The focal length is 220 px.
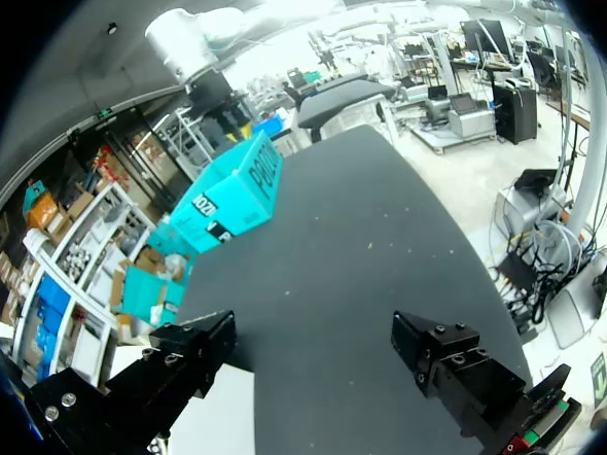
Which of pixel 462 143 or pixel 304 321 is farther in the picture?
pixel 462 143

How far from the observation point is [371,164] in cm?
53.4

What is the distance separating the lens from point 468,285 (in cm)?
22.0

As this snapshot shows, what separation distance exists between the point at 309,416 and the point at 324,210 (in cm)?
40.1

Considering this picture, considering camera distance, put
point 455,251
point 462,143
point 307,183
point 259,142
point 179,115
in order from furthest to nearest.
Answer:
point 179,115
point 462,143
point 259,142
point 307,183
point 455,251

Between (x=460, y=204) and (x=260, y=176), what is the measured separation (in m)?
1.21

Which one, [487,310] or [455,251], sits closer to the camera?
[487,310]

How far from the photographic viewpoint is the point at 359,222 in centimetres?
40.5

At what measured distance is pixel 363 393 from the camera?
195 millimetres

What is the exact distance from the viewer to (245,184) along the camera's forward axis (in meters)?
0.50

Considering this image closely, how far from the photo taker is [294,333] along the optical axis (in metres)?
0.30

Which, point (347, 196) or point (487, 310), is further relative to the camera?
point (347, 196)

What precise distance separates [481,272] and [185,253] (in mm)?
2326

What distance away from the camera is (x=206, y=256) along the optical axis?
0.62 meters

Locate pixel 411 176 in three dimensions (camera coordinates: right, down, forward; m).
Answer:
(0.233, -0.114, 0.427)

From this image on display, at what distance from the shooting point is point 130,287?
3.816ft

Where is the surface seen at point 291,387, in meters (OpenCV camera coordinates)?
(-0.019, 0.219, 0.240)

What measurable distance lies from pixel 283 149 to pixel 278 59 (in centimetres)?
411.2

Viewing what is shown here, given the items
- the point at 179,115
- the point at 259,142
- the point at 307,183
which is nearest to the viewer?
the point at 307,183

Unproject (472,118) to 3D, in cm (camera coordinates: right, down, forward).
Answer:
(143.1, -97.0, 127.1)

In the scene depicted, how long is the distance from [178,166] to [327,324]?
442.1 centimetres

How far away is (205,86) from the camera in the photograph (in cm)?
33.5

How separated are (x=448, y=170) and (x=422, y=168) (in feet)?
0.72
